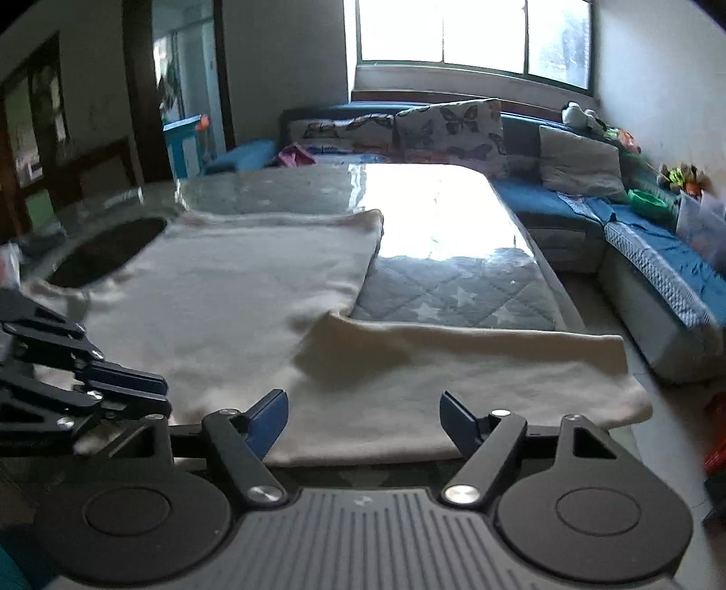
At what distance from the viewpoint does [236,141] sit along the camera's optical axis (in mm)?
1921

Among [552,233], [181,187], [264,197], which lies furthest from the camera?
[552,233]

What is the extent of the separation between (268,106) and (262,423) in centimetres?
221.8

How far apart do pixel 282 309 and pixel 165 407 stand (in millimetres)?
121

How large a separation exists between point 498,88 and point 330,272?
8.816 feet

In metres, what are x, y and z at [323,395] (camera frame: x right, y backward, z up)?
(-0.023, -0.192, -0.047)

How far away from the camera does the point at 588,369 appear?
197mm

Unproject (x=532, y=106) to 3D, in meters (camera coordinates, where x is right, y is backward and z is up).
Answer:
(1.216, -1.860, 1.506)

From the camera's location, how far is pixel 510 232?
0.376 metres

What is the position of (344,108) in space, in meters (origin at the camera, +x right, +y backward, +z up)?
(-0.107, -1.693, 1.200)

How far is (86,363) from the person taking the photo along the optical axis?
141 millimetres

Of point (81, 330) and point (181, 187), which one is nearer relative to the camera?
point (81, 330)

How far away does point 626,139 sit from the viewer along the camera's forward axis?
5.022 ft

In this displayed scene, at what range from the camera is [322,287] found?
27.9cm

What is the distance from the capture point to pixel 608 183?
147.7cm

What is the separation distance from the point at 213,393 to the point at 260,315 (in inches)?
3.12

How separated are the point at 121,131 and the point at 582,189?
10.486 ft

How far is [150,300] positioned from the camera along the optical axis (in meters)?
0.274

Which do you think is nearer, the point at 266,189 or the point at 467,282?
the point at 467,282

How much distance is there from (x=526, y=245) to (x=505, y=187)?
1436 millimetres

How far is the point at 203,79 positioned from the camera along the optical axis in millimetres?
3169

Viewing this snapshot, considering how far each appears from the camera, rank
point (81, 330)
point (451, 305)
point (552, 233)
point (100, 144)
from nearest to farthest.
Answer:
point (81, 330), point (451, 305), point (552, 233), point (100, 144)

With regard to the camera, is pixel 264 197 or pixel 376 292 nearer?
pixel 376 292
